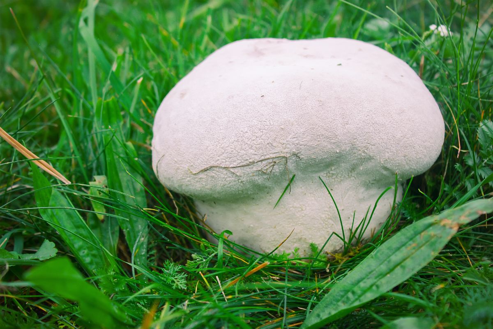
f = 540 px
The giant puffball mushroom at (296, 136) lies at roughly 279 mm from the camera.
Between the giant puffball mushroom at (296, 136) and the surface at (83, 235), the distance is 136 mm.
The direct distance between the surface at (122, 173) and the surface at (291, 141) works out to 116 mm.
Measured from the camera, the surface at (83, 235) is 311 mm away.
